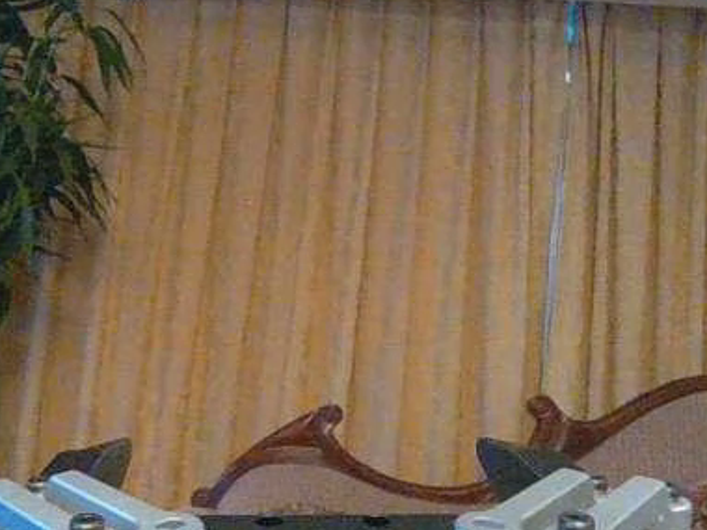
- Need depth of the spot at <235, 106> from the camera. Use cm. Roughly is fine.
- Somewhere near 259 centimetres.
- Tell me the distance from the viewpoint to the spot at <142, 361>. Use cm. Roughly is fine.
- It's roughly 246 centimetres from the lens.
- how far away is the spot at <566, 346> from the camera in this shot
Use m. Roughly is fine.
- Roughly 2.52 metres.
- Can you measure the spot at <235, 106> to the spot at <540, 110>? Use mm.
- Straight line: 1063 millimetres.
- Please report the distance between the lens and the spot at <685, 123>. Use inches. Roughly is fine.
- About 105 inches.
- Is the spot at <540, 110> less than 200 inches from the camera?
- Yes.
